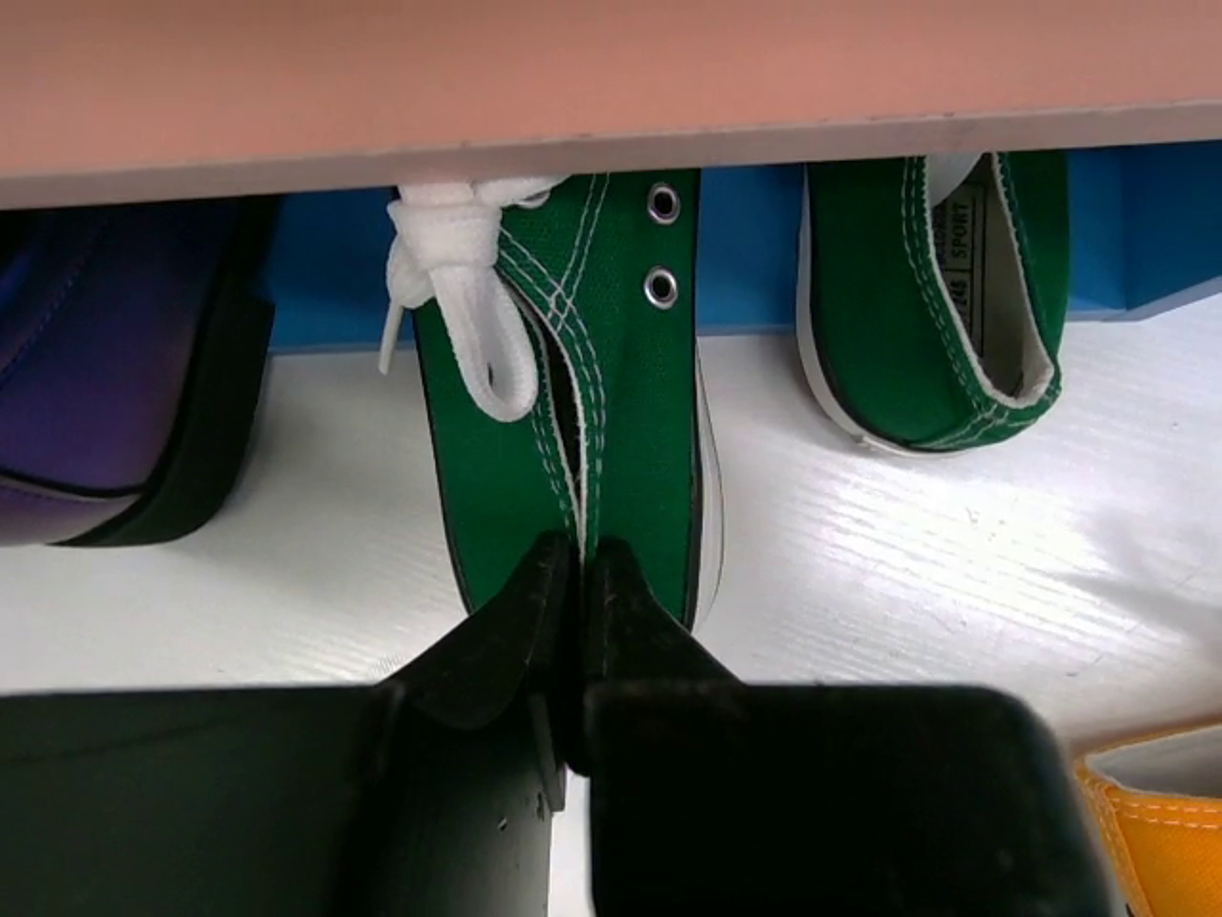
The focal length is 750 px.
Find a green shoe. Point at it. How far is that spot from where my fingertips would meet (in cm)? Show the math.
Where the fingertips would meet: pixel (587, 550), depth ≈ 14.9 cm
Green shoe: pixel (936, 256), depth ≈ 16.2 cm
Forward = object depth − fingertip depth = 16.2 − 14.9 = 1.3 cm
Right of the fingertips ≈ 7.6 cm
Down from the fingertips ≈ -6.3 cm
Distance = √(forward² + right² + down²) = √(1.3² + 7.6² + (-6.3)²) = 10.0 cm
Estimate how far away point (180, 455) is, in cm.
20.3
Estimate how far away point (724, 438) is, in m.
0.236
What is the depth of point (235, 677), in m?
0.244
